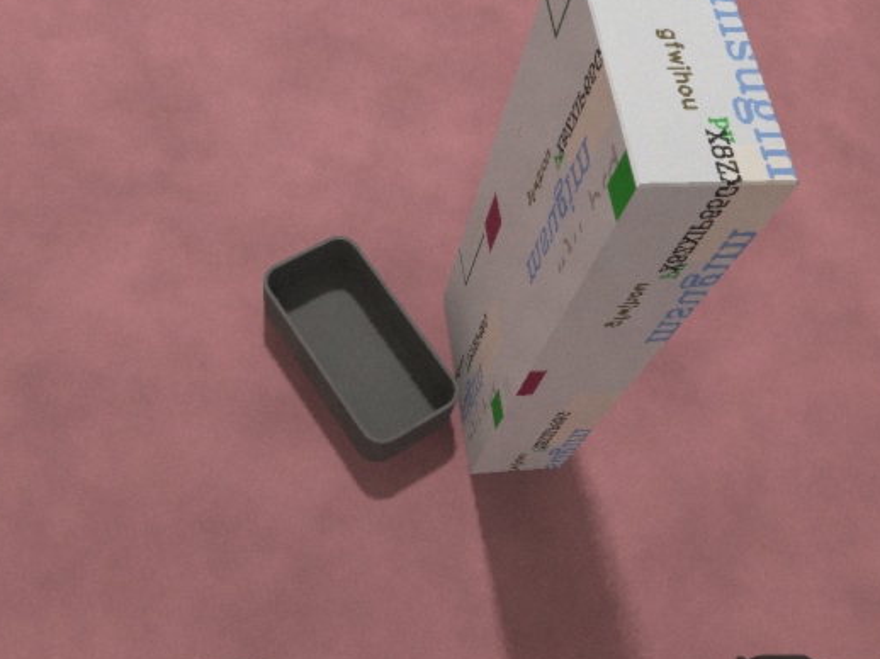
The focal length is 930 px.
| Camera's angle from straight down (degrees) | 29 degrees |
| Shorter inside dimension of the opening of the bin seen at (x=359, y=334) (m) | 0.049 m |
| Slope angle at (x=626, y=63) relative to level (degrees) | 0 degrees |
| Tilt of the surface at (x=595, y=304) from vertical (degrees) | 0 degrees |
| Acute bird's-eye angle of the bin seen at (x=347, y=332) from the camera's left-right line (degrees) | 55 degrees |
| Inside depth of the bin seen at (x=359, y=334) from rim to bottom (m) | 0.025 m |
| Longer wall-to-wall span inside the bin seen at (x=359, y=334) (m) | 0.104 m |
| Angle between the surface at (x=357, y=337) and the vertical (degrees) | 90 degrees |
